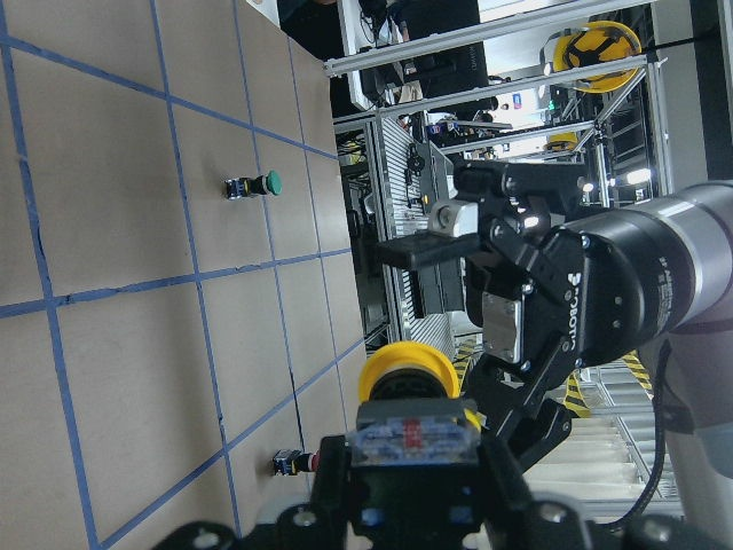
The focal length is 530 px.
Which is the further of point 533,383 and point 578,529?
point 533,383

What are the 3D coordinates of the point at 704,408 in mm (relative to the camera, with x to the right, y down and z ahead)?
(219, 86, 346)

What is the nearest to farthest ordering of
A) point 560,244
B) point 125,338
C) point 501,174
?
point 501,174
point 560,244
point 125,338

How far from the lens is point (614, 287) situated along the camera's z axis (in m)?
0.250

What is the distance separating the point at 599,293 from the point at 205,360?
0.576 m

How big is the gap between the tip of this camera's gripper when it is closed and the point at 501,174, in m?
0.114

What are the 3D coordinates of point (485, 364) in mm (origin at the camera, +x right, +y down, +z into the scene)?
(56, 42, 257)

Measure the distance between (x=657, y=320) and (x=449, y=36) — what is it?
1198 millimetres

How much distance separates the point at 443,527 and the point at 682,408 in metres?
0.302

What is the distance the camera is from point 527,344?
0.789 feet

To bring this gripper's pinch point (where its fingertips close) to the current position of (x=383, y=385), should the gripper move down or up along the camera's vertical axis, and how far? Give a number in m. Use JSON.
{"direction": "up", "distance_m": 0.020}

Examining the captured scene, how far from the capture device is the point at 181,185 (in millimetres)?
708

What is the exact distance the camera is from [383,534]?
0.449 ft

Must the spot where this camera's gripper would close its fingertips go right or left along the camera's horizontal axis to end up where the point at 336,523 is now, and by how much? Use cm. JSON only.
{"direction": "left", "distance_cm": 2.0}

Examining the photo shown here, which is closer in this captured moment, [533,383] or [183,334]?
[533,383]

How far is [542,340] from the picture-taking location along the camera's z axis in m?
0.243

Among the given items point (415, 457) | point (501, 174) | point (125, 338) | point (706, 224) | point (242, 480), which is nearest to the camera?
point (415, 457)

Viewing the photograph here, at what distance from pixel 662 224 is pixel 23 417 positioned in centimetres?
50.3

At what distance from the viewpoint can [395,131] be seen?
87.11 inches

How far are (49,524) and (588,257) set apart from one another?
1.612 feet

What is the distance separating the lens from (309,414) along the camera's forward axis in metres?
1.021

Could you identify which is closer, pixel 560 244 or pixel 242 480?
pixel 560 244

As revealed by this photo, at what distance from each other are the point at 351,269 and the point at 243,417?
0.649 metres

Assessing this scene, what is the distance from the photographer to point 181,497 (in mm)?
634

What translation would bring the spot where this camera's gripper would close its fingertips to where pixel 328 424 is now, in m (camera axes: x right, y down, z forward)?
(-0.099, 0.249, 0.944)

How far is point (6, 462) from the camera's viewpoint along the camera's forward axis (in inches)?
16.93

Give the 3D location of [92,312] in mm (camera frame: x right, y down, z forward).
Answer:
(-280, 35, 535)
